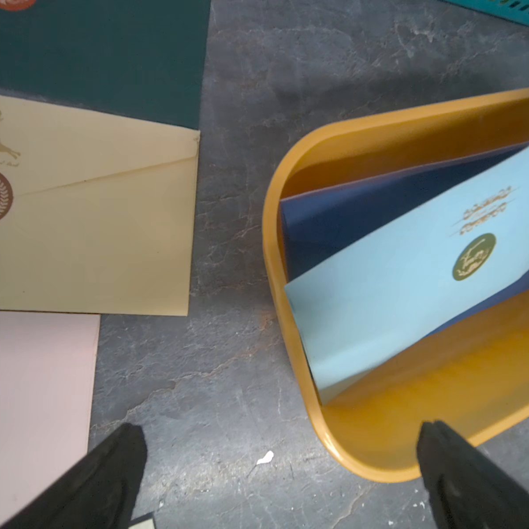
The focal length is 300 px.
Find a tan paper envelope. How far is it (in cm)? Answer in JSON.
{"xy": [69, 234], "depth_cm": 16.6}
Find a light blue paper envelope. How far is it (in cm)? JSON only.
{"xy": [378, 294], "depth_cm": 14.3}
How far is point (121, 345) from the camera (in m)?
0.17
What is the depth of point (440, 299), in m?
0.17
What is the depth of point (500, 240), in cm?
16.7
